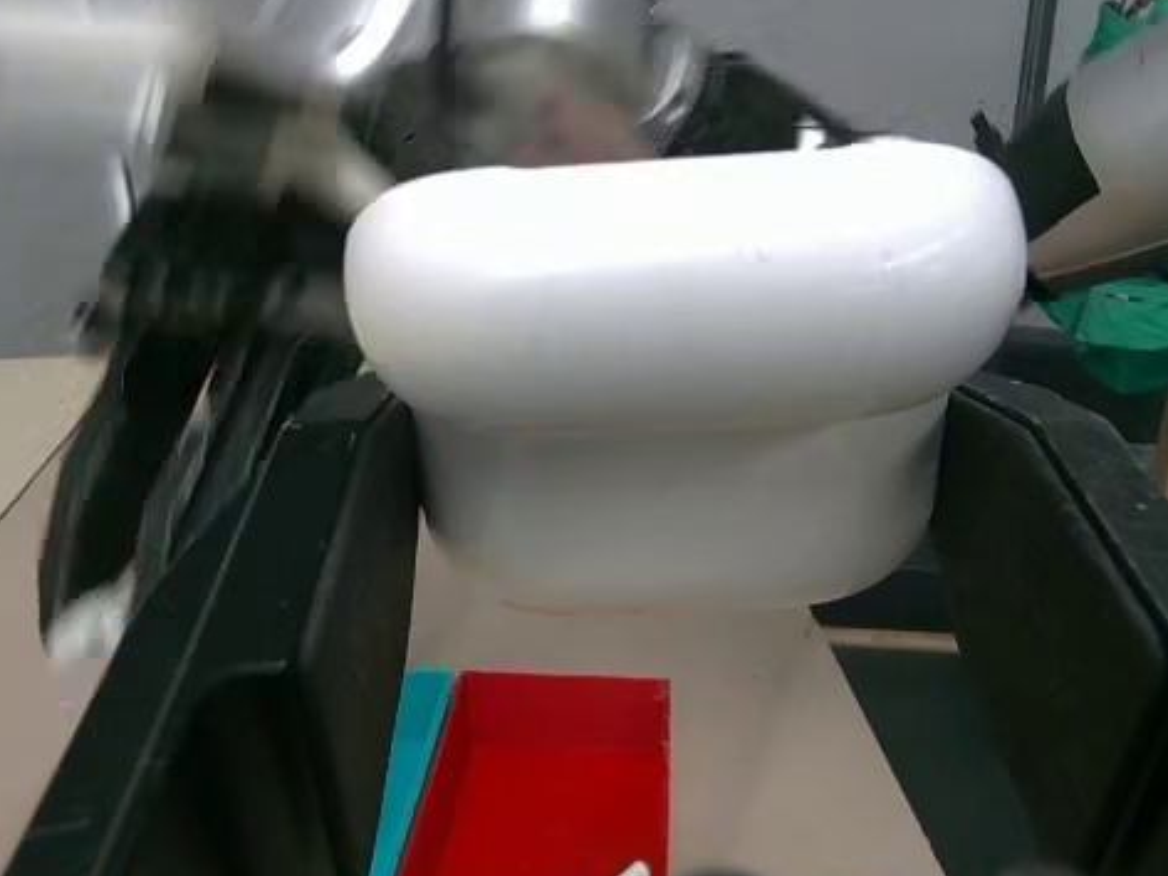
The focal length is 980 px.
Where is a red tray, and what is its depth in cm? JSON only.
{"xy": [501, 817], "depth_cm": 28.9}
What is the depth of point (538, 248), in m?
0.08
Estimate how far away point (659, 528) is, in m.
0.09
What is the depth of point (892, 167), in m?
0.08
